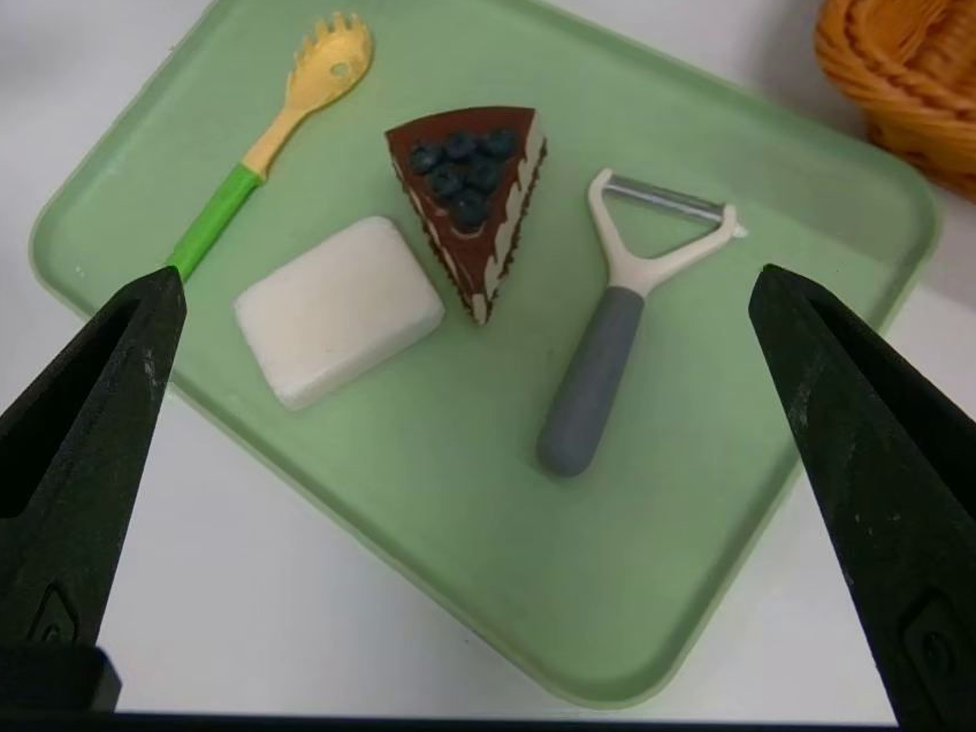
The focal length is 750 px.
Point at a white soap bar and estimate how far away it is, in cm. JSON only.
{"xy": [345, 304], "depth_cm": 33.4}
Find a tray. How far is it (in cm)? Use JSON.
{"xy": [581, 566], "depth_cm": 30.7}
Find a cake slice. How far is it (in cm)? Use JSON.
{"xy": [469, 152], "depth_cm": 32.0}
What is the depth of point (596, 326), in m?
0.320
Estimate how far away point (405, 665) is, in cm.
31.0
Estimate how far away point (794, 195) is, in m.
0.335
